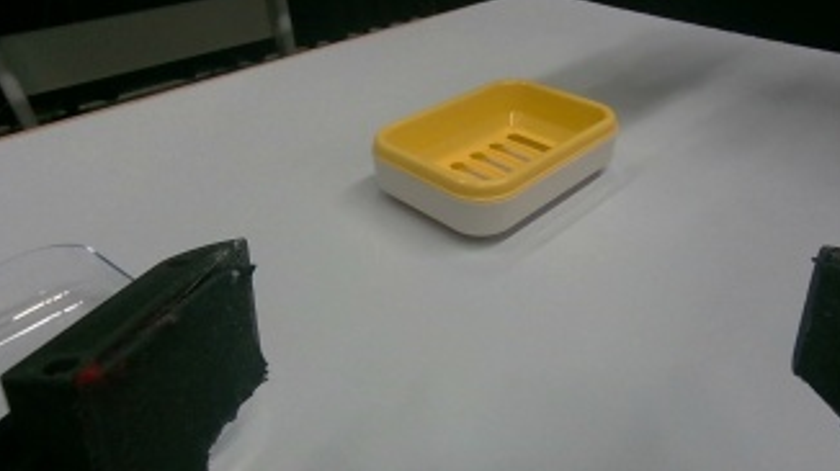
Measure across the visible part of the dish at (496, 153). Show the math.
Real size ≈ 13.5 cm
Edge pixels: (397, 199), (612, 111)
Size in pixels = √((612 − 397)² + (199 − 111)²) = 232 px
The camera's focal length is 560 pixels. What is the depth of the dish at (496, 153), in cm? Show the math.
Distance from the camera = focal length × real size ÷ size in pixels = 560 × 13.5 ÷ 232 = 32.6 cm
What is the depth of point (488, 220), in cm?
27.3
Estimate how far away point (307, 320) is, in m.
0.24
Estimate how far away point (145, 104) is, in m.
0.43
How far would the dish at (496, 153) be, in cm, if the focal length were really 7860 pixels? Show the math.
Distance from the camera = focal length × real size ÷ size in pixels = 7860 × 13.5 ÷ 232 = 457.4 cm
